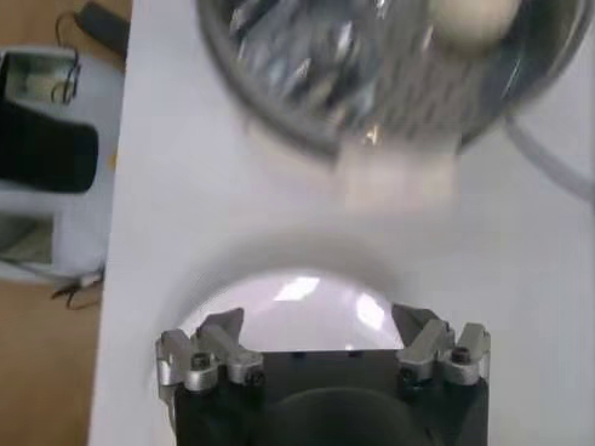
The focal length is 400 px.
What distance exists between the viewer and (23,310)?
1156mm

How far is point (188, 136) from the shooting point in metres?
0.472

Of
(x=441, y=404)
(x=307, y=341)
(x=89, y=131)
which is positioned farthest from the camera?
(x=89, y=131)

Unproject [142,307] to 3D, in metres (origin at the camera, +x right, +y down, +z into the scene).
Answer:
(-0.173, 0.094, 0.449)

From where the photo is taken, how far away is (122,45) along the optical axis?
3.714ft

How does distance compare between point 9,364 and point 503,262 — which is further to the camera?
point 9,364

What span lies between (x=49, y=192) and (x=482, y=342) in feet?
3.289

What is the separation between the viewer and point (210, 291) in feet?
1.494

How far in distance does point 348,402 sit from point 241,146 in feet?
1.255

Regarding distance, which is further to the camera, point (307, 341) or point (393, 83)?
point (307, 341)

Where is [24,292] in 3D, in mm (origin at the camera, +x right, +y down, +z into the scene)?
(-785, 201, 1161)

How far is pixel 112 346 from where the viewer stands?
44.2 cm

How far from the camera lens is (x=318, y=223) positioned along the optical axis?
47.2 centimetres

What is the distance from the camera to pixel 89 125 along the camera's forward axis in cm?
96.7

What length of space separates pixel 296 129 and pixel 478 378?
0.214 metres

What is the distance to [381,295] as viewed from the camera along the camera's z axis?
0.467m

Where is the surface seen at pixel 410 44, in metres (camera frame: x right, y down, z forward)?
(0.096, -0.152, 0.338)

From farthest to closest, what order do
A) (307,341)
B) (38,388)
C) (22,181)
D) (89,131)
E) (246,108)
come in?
(38,388) → (89,131) → (22,181) → (307,341) → (246,108)

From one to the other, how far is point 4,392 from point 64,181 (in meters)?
0.683

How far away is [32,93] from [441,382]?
124.5cm

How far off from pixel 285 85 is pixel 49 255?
2.985 ft

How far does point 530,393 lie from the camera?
18.28 inches
